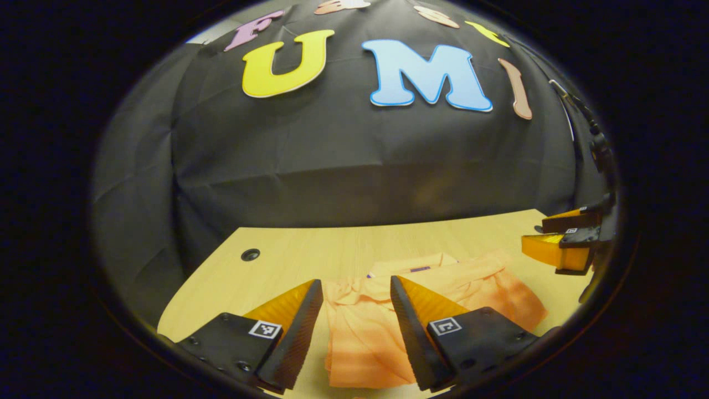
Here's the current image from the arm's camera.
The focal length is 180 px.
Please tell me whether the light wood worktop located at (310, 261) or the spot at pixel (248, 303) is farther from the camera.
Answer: the light wood worktop located at (310, 261)
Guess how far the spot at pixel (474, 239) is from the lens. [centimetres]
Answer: 35.8 centimetres
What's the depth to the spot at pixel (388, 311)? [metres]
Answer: 0.221 metres
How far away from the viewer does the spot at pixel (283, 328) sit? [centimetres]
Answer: 6.7 centimetres
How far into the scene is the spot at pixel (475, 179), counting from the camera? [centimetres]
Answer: 41.7 centimetres
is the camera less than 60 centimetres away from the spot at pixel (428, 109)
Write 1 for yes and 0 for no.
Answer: 1
